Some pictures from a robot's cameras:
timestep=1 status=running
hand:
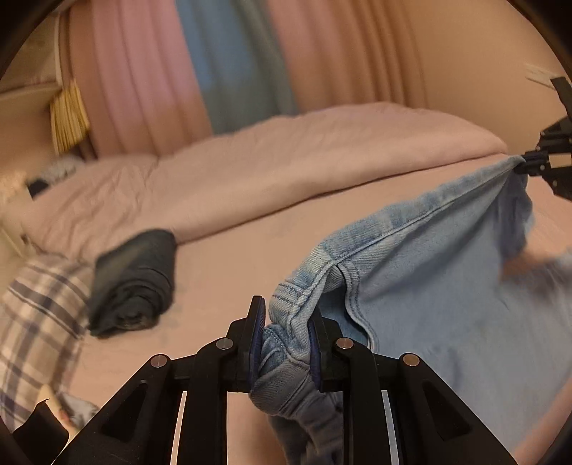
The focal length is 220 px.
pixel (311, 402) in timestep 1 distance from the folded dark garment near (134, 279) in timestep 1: 0.276 meters
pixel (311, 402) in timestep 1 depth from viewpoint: 0.091 meters
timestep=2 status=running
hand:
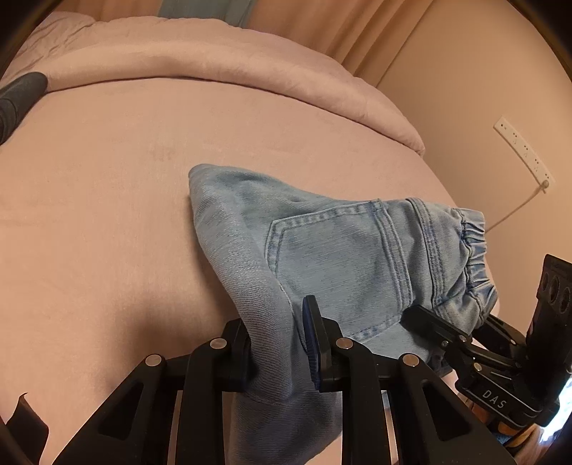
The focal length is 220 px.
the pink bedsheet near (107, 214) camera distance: 0.132 meters
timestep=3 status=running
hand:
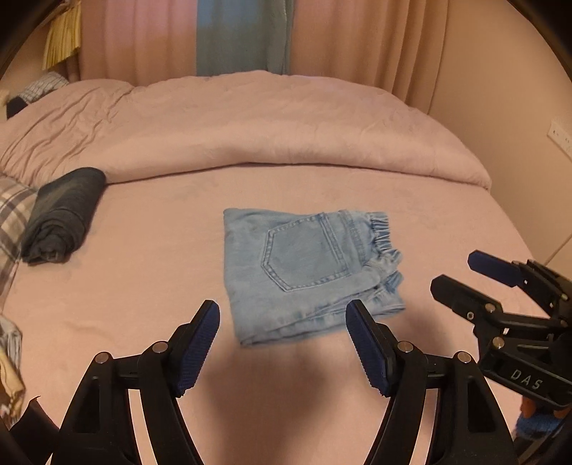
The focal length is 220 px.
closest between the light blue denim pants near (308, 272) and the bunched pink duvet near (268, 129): The light blue denim pants
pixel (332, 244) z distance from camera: 0.285 meters
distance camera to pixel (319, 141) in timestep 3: 0.394 meters
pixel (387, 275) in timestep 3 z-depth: 0.264 meters
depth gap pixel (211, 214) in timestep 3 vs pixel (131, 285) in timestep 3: 0.088 meters
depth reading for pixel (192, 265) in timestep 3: 0.260 meters
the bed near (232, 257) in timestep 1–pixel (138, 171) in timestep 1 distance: 0.657 meters
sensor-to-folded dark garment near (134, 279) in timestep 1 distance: 0.251 meters
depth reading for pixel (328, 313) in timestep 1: 0.122 meters
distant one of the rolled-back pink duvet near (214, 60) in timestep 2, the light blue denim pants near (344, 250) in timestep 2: The rolled-back pink duvet
